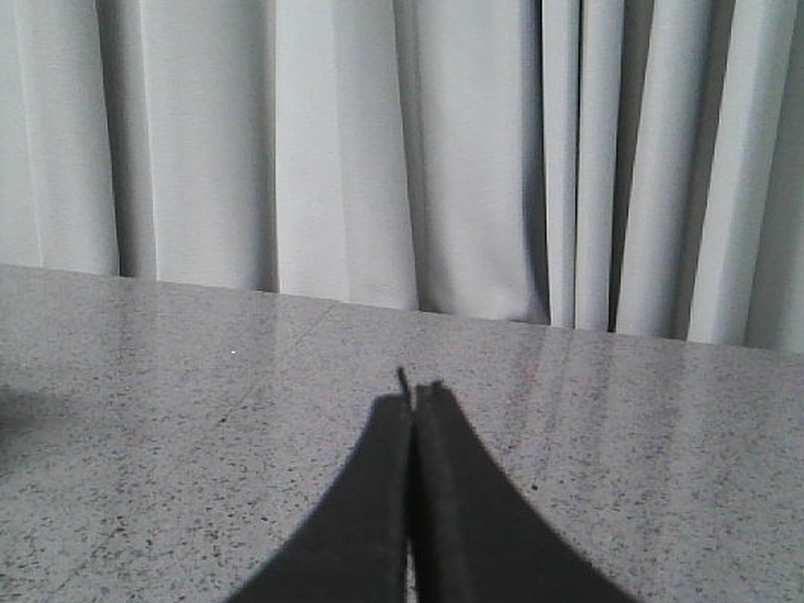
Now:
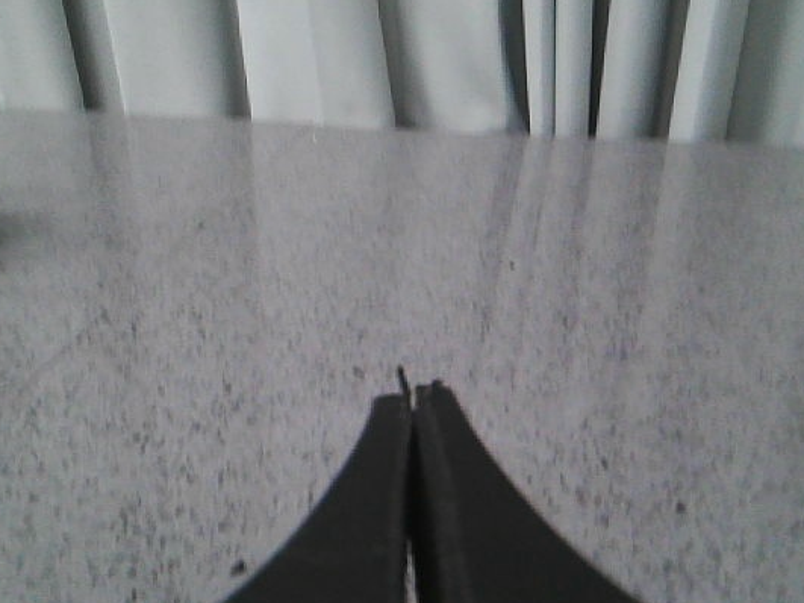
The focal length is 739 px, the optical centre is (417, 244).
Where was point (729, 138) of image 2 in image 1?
[747, 345]
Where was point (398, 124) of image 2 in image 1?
[422, 308]
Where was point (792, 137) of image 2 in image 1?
out of view
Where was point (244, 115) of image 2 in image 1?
[273, 291]
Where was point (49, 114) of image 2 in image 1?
[85, 278]
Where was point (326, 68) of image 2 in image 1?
[355, 250]
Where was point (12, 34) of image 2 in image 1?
[61, 203]
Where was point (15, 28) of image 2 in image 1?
[65, 197]
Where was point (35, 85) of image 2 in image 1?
[75, 250]
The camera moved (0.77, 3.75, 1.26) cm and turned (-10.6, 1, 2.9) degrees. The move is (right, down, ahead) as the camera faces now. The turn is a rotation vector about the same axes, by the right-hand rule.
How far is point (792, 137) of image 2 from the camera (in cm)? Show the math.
Match in image 1: out of view, so can't triangulate
Depth ≈ 61.1 cm
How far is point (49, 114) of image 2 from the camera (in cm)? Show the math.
Match in image 1: (85, 278)
Lens distortion: small
With the camera's turn undone = (85, 278) rotated by (10.6, -1, -2.9) degrees = (66, 158)
Parallax in y = 158 - 114 = 44 px
Pixels from centre = 158 - 244 = -86 px
Depth = (focal length · move down - pixels from centre · move ahead) / parallax = (739 · 3.75 - (-86) · 1.26) / 44 = (2771.25 - (-108.36)) / 44 = 2879.61 / 44 = 65.4 cm
